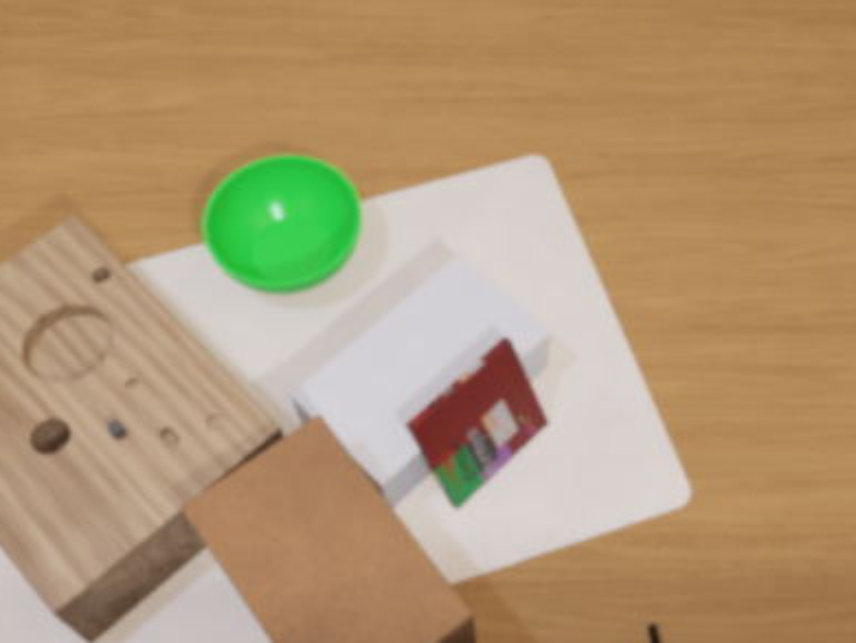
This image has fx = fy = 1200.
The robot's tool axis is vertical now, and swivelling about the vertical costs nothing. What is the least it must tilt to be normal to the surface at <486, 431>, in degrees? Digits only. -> 63
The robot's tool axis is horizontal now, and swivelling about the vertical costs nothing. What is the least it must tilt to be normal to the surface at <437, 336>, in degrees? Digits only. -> 90
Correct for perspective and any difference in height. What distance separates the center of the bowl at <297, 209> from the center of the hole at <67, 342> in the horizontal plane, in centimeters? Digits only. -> 14.3
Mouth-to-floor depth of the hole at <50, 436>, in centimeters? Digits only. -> 3.3
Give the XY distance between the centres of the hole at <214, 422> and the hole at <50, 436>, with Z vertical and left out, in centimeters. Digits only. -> 8.5
